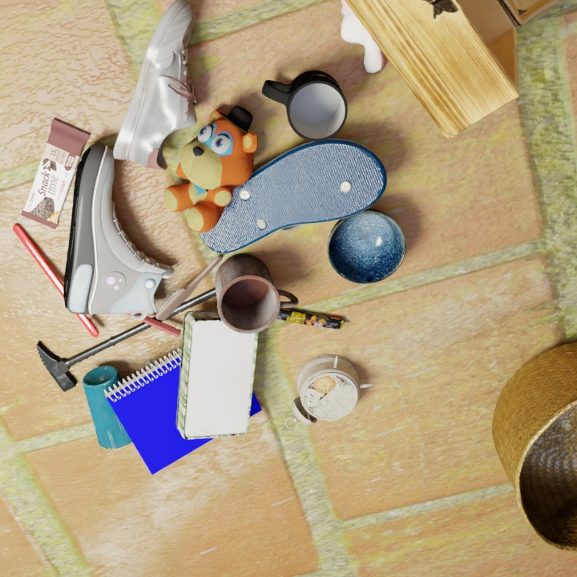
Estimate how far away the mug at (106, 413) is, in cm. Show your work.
Edge pixels: (99, 366), (112, 448)
Real span across the view: about 13.6 cm
Span in pixels = sqrt((112 - 99)^2 + (448 - 366)^2) = 83 px
Focal length: about 740 px
Depth = focal length * real span / span in pixels = 740 * 13.6 / 83 = 121.3 cm
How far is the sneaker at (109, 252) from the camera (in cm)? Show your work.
Edge pixels: (101, 143), (81, 313)
Real span across the view: about 25.2 cm
Span in pixels = sqrt((101 - 81)^2 + (313 - 143)^2) = 171 px
Depth = focal length * real span / span in pixels = 740 * 25.2 / 171 = 109.1 cm
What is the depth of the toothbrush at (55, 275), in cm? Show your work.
Edge pixels: (14, 224), (98, 336)
Real span across the view: about 21.7 cm
Span in pixels = sqrt((98 - 14)^2 + (336 - 224)^2) = 140 px
Depth = focal length * real span / span in pixels = 740 * 21.7 / 140 = 114.7 cm
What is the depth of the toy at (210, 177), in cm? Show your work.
Edge pixels: (245, 108), (172, 211)
Real span across the view: about 17.5 cm
Span in pixels = sqrt((245 - 172)^2 + (211 - 108)^2) = 126 px
Depth = focal length * real span / span in pixels = 740 * 17.5 / 126 = 102.8 cm
